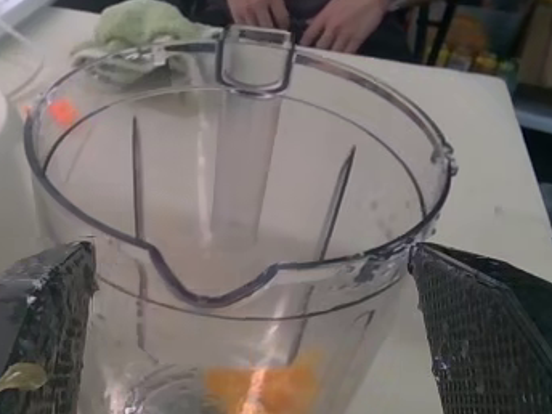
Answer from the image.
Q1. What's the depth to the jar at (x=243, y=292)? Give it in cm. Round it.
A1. 14 cm

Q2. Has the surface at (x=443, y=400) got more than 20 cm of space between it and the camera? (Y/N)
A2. N

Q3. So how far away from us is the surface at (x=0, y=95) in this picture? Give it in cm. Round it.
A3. 25 cm

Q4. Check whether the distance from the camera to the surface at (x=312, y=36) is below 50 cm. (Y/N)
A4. N

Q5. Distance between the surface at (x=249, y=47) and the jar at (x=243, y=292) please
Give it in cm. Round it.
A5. 13 cm

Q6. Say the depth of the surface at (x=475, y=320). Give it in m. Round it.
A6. 0.09 m

